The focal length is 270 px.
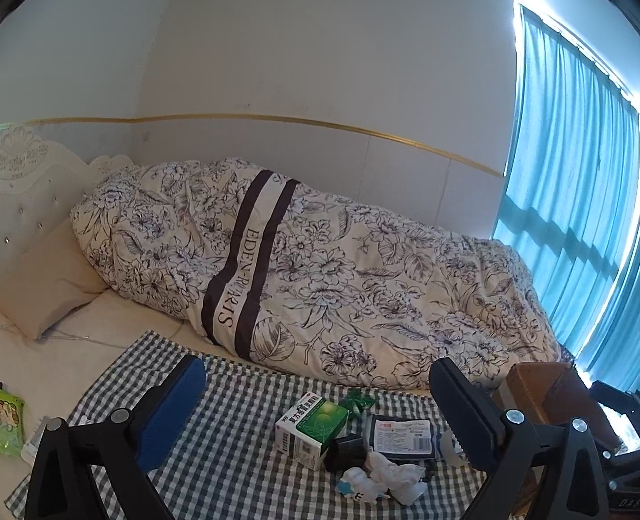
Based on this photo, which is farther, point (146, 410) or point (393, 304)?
point (393, 304)

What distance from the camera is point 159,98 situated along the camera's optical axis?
1149 mm

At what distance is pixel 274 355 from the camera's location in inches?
20.31

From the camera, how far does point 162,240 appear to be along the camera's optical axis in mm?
664

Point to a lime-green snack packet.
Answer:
(3, 420)

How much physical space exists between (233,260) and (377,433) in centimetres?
58.2

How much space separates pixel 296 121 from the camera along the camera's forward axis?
45.31 inches

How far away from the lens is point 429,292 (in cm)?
71.2

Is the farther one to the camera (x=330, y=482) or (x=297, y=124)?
(x=297, y=124)

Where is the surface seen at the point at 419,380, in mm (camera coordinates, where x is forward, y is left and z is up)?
(519, -217, -255)

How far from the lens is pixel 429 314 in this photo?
0.659 metres

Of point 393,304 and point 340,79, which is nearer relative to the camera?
point 393,304

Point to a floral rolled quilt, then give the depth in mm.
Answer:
[327, 270], 764 mm

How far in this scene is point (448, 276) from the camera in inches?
29.07

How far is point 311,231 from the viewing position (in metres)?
0.798

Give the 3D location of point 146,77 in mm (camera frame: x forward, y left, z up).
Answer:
(1103, 1016, 1120)

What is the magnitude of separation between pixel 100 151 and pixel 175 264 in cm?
107.8

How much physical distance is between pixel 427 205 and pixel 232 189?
0.894m

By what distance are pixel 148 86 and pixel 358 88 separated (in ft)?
3.926
